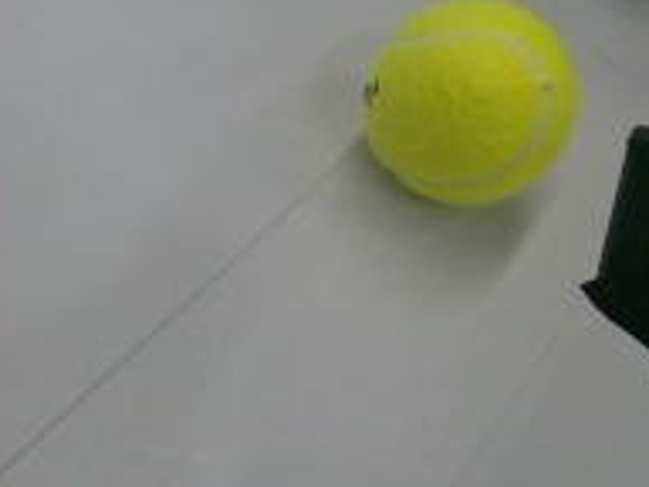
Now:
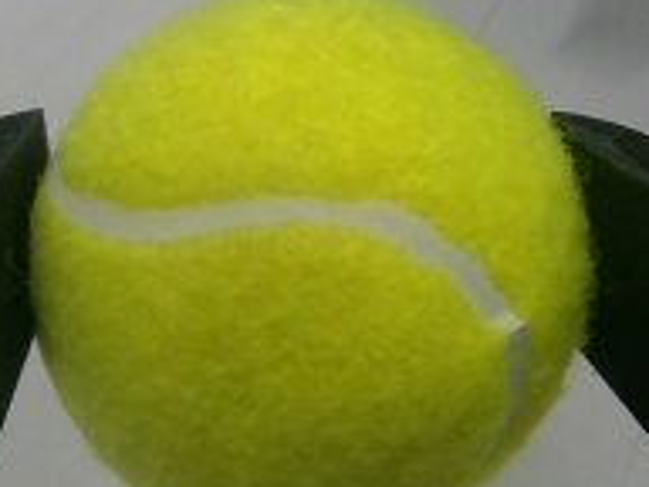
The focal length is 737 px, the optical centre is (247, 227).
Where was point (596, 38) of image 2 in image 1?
out of view
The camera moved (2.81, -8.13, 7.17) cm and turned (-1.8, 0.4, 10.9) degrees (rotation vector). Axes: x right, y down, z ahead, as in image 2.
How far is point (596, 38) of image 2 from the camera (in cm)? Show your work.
In image 1: out of view, so can't triangulate
Depth by eye ≈ 27.0 cm
